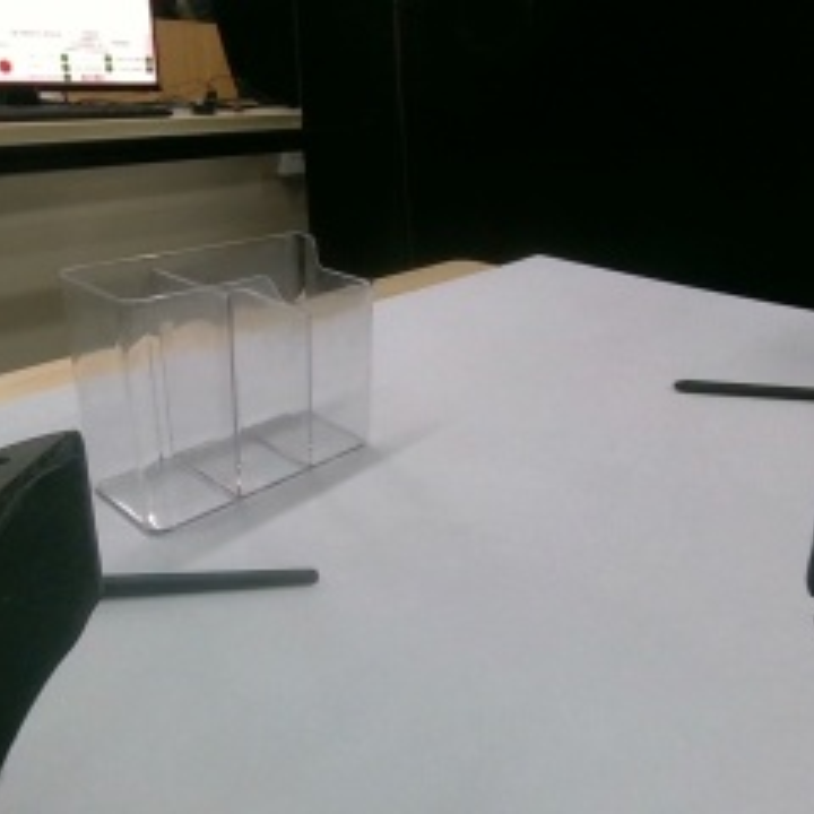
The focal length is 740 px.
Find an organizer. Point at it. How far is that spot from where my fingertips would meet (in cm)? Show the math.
Where the fingertips would meet: at (443, 455), depth ≈ 11.4 cm
Organizer: at (218, 330), depth ≈ 28.9 cm
Forward = object depth - fingertip depth = 28.9 - 11.4 = 17.5 cm
Right of the fingertips ≈ -7.4 cm
Down from the fingertips ≈ -3.7 cm
Total distance = sqrt(forward^2 + right^2 + down^2) = sqrt(17.5^2 + (-7.4)^2 + (-3.7)^2) = 19.4 cm
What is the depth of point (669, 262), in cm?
132.0
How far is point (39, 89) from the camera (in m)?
1.720
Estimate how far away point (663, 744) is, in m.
0.216
